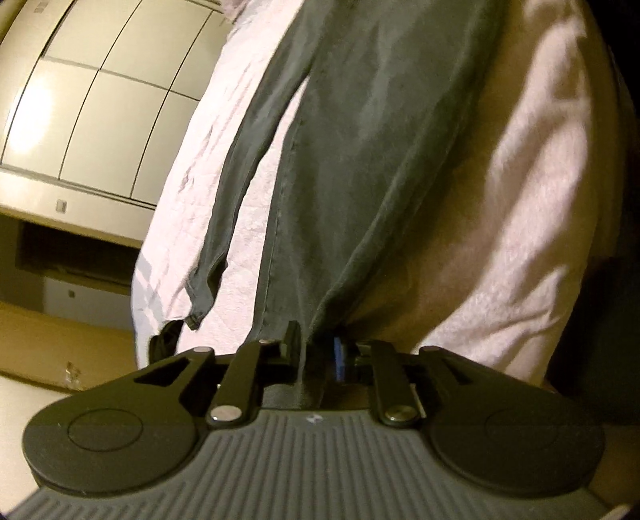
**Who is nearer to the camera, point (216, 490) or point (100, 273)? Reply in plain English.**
Point (216, 490), I think.

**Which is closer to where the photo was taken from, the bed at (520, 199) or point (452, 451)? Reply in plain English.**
That would be point (452, 451).

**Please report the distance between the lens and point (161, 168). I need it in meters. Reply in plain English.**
Approximately 1.926 metres.

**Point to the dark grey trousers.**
(360, 160)

